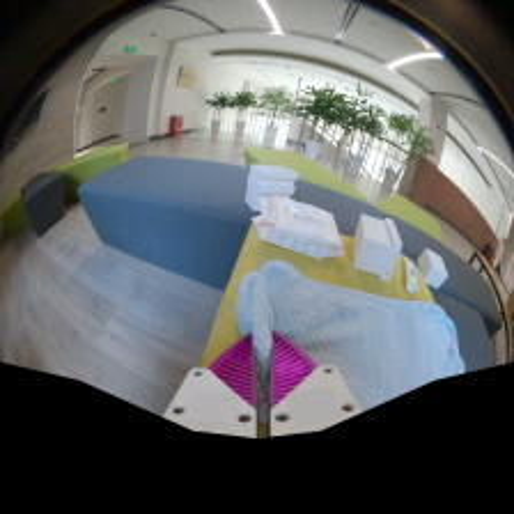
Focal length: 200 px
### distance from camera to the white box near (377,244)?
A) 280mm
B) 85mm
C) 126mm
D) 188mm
A) 280mm

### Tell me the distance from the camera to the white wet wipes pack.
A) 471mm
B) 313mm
B) 313mm

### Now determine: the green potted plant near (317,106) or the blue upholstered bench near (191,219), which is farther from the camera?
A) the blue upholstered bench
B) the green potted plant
B) the green potted plant

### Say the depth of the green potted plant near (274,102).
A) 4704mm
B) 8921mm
A) 4704mm

